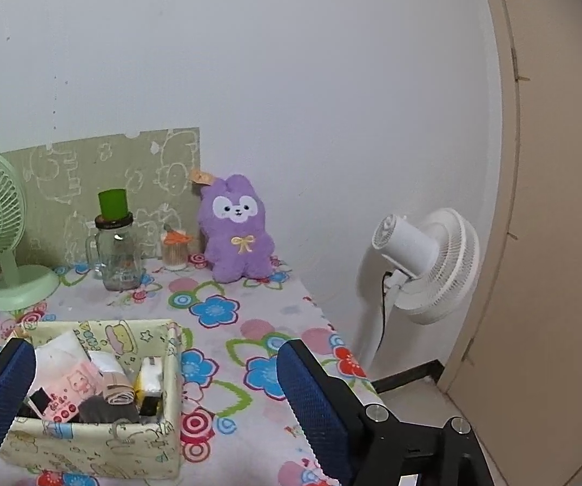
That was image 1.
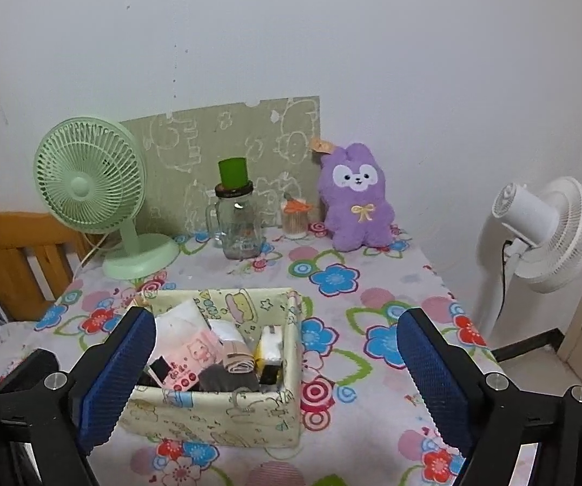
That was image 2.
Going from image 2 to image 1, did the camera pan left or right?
Right
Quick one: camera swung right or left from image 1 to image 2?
Left
